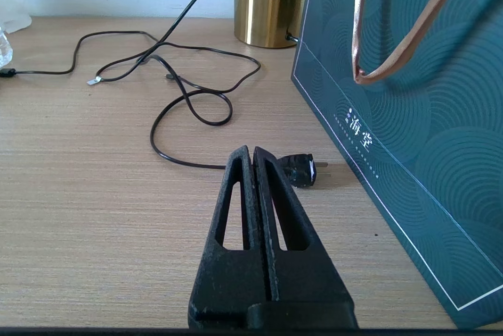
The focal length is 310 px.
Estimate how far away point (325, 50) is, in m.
0.305
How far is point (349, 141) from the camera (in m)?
0.296
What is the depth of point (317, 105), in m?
0.343
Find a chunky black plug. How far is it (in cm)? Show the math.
Position in the image: (300, 170)
Edges: (294, 154), (303, 188)
Apparent size = sqrt((303 - 294)^2 + (188 - 154)^2) = 35 px
Real size: about 3.2 cm
Depth = focal length * real size / apparent size = 310 * 3.2 / 35 = 28.3 cm
